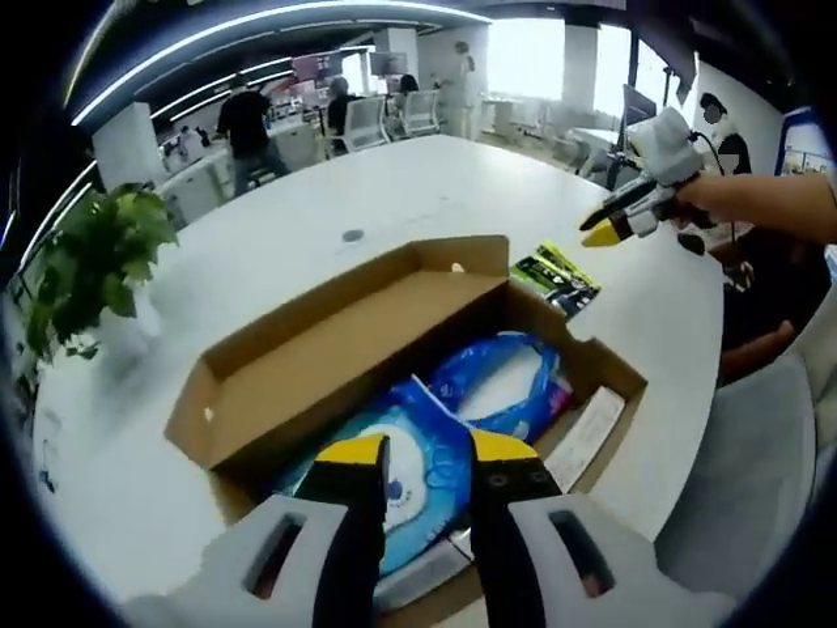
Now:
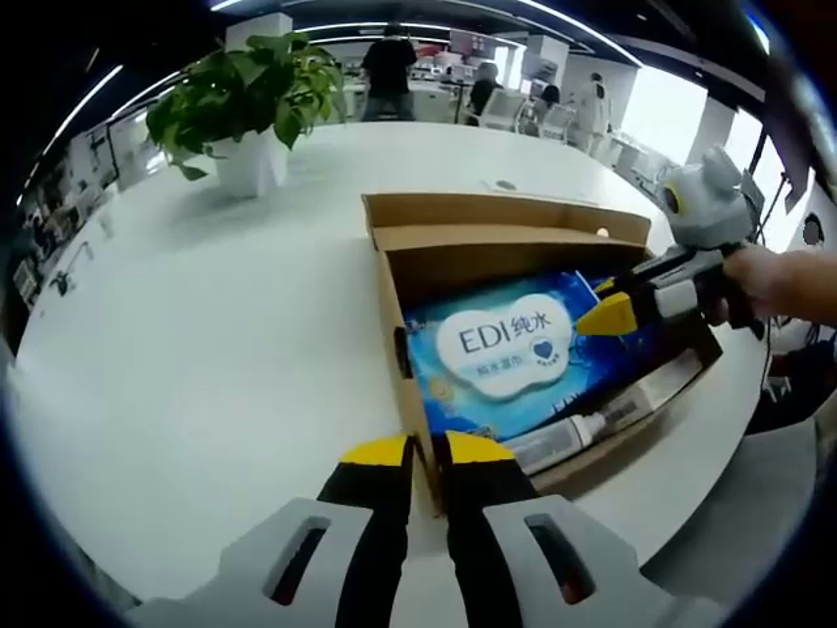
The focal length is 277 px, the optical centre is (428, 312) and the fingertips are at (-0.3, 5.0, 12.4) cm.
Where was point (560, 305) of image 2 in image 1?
[406, 422]
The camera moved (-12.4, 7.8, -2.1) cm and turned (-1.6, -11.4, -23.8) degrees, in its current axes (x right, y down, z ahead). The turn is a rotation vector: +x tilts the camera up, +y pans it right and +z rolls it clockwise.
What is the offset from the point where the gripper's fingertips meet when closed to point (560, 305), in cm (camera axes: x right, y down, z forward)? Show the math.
Match in image 1: (406, 422)
Lens distortion: too large to triangulate
Estimated depth ≈ 21.4 cm
Right of the camera ≈ 11.1 cm
Down from the camera ≈ -0.5 cm
Offset = (right, down, depth) − fingertips = (11.1, -0.5, 21.4) − (-0.3, 5.0, 12.4) = (11.4, -5.5, 9.0) cm
Between the fingers? no
